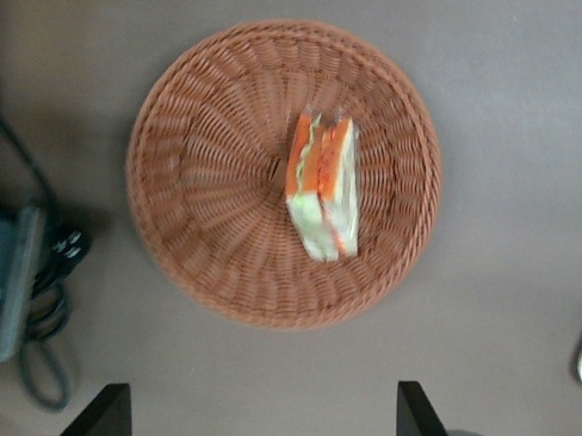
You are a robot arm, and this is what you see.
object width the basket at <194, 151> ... 29 centimetres
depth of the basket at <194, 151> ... 47 centimetres
